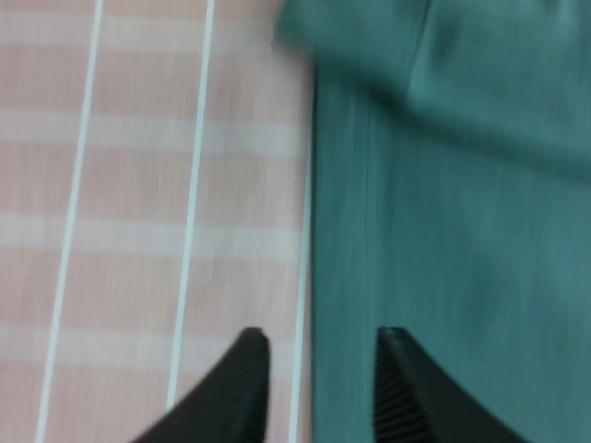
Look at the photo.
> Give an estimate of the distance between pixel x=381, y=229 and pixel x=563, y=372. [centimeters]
8.6
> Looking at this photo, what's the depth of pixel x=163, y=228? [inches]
8.8
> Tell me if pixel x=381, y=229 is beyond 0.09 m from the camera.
yes
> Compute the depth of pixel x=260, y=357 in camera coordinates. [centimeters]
9.9
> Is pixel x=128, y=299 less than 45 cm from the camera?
yes
